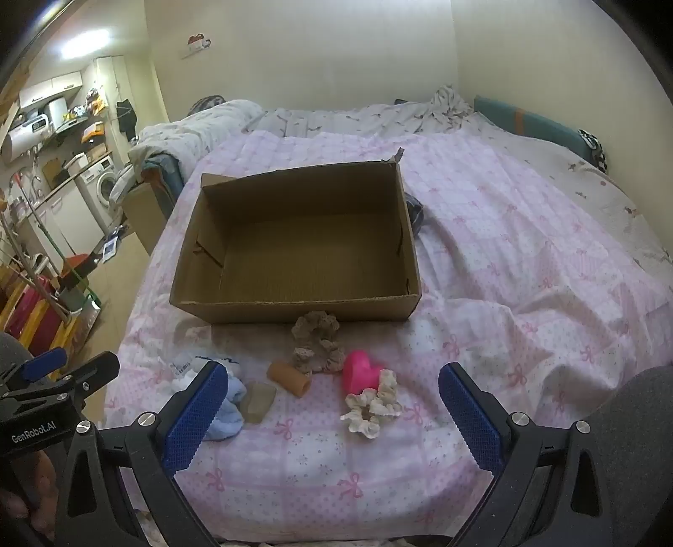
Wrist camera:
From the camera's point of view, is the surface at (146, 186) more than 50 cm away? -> Yes.
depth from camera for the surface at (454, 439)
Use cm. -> Close to 20.3 cm.
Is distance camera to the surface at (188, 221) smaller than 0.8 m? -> Yes.
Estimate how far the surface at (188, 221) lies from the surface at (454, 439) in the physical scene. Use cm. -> Roughly 61.6 cm in a straight line.
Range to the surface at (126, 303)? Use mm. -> Approximately 1167 mm.
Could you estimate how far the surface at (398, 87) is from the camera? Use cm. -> Estimated at 130.0 cm.
